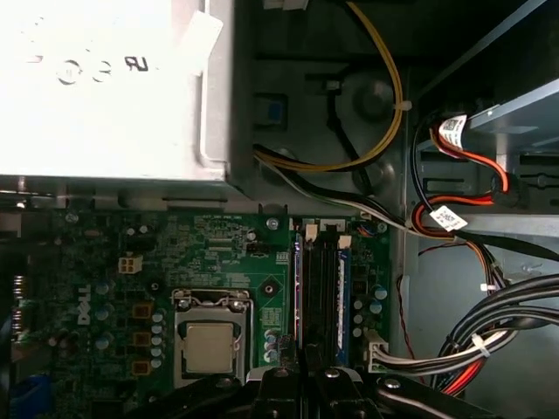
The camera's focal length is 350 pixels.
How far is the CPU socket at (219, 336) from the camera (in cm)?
22.7
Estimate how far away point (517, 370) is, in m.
0.253
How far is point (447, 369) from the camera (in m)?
0.180
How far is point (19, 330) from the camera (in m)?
0.221
